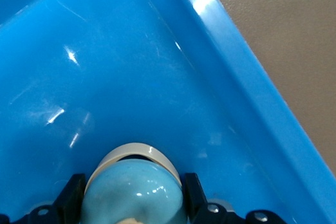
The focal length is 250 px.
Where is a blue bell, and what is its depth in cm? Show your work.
Location: (133, 192)
Endpoints: (84, 194), (183, 194)
Span in pixels = 183 - 84 = 99 px
Real span ≈ 5.2 cm
Distance from the camera = focal length * real span / span in pixels = 250 * 5.2 / 99 = 13.1 cm
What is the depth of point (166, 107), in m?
0.153
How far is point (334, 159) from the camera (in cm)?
15.3
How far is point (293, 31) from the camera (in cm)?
15.0
